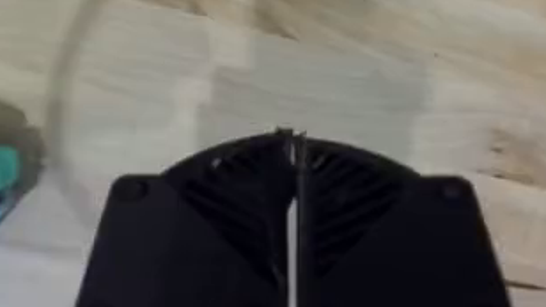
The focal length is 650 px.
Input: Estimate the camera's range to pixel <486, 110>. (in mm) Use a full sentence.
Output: Looking through the camera, pixel <486, 110> is about 347 mm away.
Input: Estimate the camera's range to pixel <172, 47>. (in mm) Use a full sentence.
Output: Looking through the camera, pixel <172, 47> is about 314 mm away.
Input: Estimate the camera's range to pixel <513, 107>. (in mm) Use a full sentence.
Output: Looking through the camera, pixel <513, 107> is about 349 mm away.
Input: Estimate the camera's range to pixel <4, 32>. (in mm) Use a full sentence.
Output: Looking through the camera, pixel <4, 32> is about 301 mm away.
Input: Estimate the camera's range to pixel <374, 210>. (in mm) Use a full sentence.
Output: Looking through the camera, pixel <374, 210> is about 160 mm away.
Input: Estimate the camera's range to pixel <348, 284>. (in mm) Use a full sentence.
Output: Looking through the camera, pixel <348, 284> is about 135 mm away.
